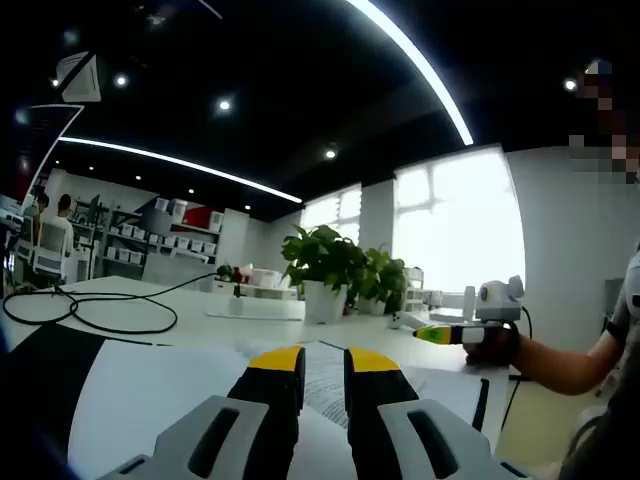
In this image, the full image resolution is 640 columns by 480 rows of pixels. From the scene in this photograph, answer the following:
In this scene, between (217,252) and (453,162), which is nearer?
(453,162)

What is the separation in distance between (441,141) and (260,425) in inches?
119.89

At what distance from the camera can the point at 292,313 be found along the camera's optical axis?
29.68 inches

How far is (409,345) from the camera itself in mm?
407

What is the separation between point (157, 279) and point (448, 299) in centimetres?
268.9

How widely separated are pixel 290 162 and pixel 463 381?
3563mm

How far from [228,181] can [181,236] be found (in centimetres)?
170.4

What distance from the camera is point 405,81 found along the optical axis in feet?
4.974

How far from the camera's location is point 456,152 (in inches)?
86.55

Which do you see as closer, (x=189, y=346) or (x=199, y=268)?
(x=189, y=346)

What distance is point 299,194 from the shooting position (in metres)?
4.297

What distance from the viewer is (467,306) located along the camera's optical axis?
33.96 inches

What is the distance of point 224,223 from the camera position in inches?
185.19

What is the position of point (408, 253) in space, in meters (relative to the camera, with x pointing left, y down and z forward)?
(-1.102, 0.008, 2.640)

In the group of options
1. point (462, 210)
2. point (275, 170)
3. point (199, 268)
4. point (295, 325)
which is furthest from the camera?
point (275, 170)

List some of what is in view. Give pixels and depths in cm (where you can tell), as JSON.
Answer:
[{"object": "white table", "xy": [200, 325], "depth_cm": 36.0}, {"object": "bound document", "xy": [150, 395]}]

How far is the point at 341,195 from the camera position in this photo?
381.6 centimetres

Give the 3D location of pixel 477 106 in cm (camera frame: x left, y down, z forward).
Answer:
(-177.9, -170.6, 151.6)
